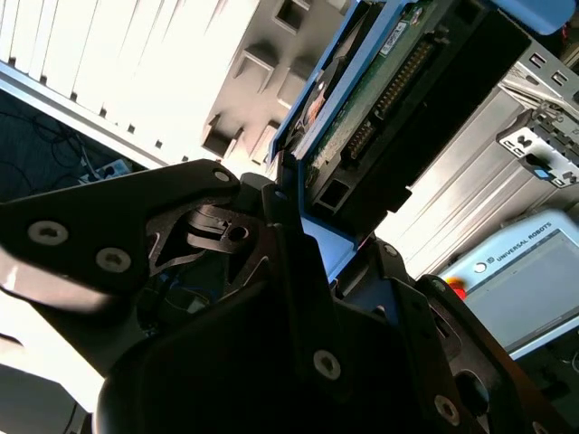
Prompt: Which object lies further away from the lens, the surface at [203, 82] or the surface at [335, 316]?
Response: That would be the surface at [203, 82].

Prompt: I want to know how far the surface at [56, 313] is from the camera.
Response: Around 2.6 inches.

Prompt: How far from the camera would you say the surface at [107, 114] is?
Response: The depth is 18.4 inches.

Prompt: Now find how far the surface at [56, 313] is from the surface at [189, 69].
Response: Approximately 16.6 inches.

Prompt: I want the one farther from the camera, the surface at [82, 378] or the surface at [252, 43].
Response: the surface at [252, 43]

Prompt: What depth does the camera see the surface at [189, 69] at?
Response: 17.0 inches, roughly.

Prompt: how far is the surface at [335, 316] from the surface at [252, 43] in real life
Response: ~15.4 inches

